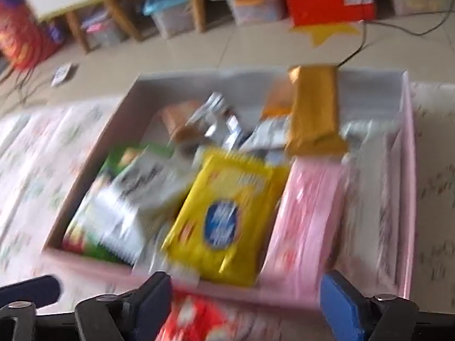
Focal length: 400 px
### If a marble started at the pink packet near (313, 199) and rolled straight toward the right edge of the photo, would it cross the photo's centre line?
no

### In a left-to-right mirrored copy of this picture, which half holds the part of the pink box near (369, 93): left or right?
left

